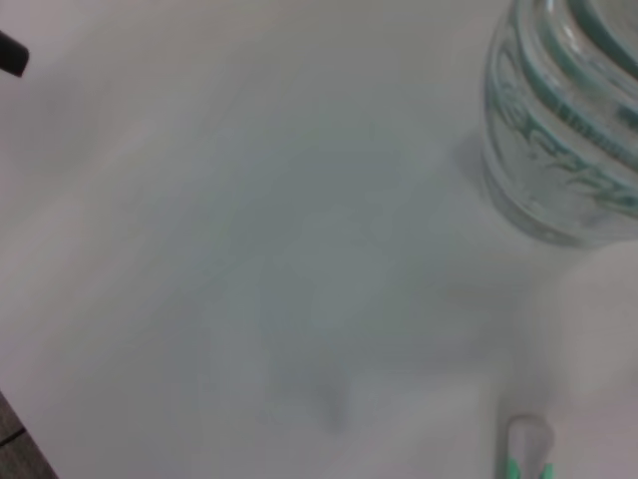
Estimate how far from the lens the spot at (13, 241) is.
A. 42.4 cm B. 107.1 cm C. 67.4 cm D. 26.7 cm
D
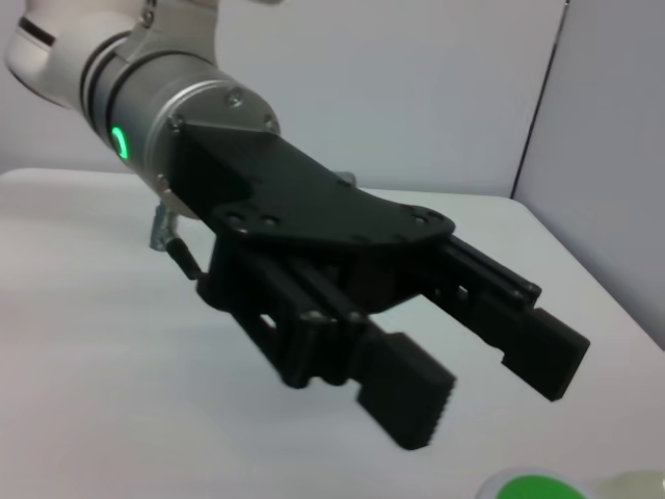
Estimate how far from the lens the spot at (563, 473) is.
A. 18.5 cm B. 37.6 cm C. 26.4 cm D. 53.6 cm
B
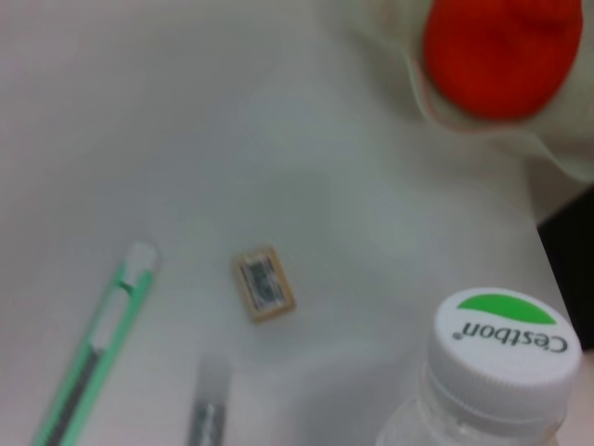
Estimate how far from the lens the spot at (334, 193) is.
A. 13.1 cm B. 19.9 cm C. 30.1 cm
C
